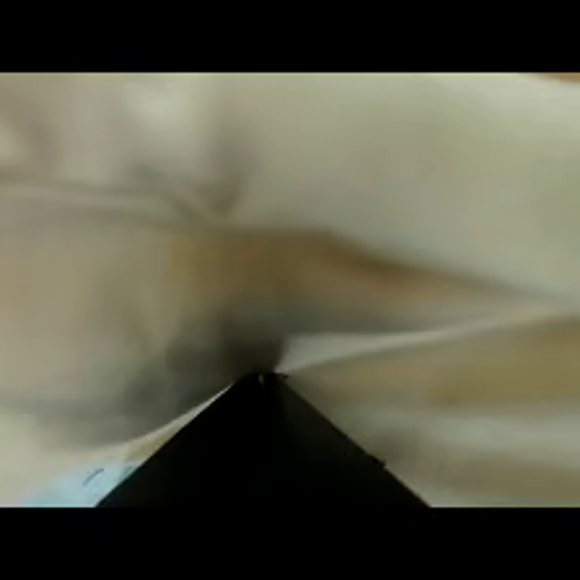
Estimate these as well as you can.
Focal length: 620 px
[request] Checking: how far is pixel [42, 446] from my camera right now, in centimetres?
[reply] 22.7 centimetres from the camera.
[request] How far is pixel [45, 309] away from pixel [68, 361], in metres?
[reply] ~0.022 metres
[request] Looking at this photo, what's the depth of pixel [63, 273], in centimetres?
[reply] Pixel [63, 273] sits about 21.6 centimetres away.
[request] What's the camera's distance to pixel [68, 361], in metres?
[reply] Somewhere near 0.225 metres.
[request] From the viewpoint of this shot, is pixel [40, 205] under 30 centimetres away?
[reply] yes
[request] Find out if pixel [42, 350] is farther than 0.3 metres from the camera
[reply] no
